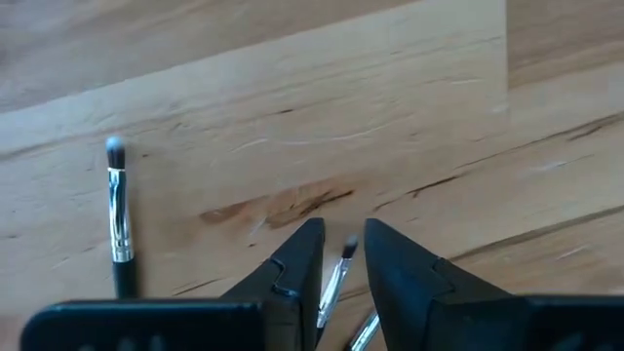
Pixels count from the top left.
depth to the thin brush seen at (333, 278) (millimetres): 111
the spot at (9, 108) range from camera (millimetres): 80
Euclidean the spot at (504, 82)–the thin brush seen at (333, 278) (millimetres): 81
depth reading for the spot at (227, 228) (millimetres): 100
